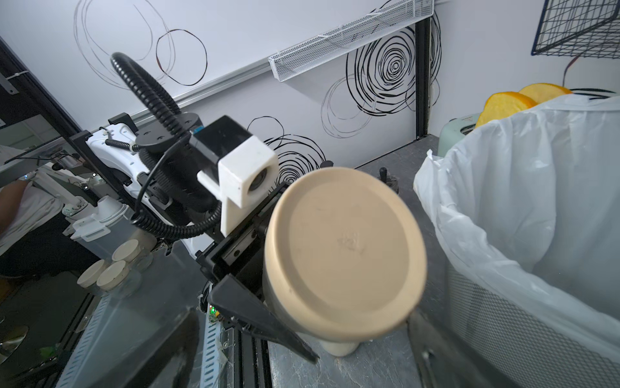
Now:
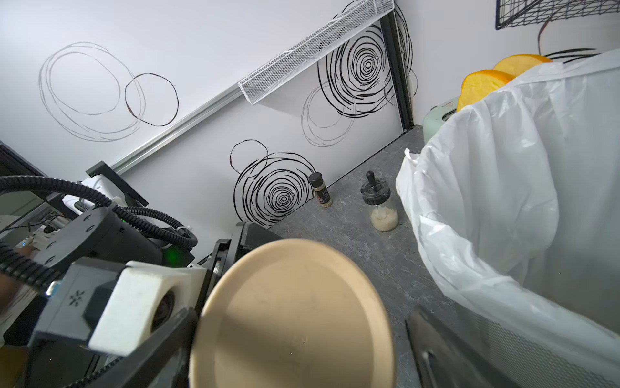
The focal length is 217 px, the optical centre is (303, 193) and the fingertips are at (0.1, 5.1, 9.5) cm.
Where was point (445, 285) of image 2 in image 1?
[458, 263]
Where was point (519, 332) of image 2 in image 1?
[515, 304]
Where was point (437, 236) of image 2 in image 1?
[456, 224]
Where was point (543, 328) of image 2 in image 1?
[538, 300]
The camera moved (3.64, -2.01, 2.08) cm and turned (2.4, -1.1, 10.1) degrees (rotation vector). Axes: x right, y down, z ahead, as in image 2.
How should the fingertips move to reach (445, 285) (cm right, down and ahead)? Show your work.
Same point in image 1: (458, 263)
Lens distortion: small
Without the rotation = (458, 263) rotated by (-2.4, 1.1, -10.1) degrees = (477, 245)
Parallax in y = 245 − 285 = -40 px
Pixels from centre = 245 − 193 = 52 px
Depth = (focal length × move down − pixels from centre × move ahead) / parallax = (217 × (-2.01) − 52 × 2.08) / (-40) = (-436.17 − 108.16) / (-40) = -544.33 / (-40) = 13.6 cm
Right of the camera ≈ 8.9 cm
Down from the camera ≈ 5.4 cm
From the fingertips = (right, down, depth) − fingertips = (8.9, 5.4, 13.6) − (0.1, 5.1, 9.5) = (8.8, 0.3, 4.1) cm
Between the fingers? no
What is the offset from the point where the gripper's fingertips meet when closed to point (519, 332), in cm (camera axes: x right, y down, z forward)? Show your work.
Same point in image 1: (515, 304)
Lens distortion: small
Without the rotation = (515, 304) rotated by (-2.4, 1.1, -10.1) degrees = (545, 277)
Parallax in y = 277 − 332 = -55 px
Pixels from centre = 277 − 193 = 84 px
Depth = (focal length × move down − pixels from centre × move ahead) / parallax = (217 × (-2.01) − 84 × 2.08) / (-55) = (-436.17 − 174.72) / (-55) = -610.89 / (-55) = 11.1 cm
Right of the camera ≈ 11.1 cm
Down from the camera ≈ 6.7 cm
From the fingertips = (right, down, depth) − fingertips = (11.1, 6.7, 11.1) − (0.1, 5.1, 9.5) = (11.0, 1.6, 1.6) cm
Between the fingers? no
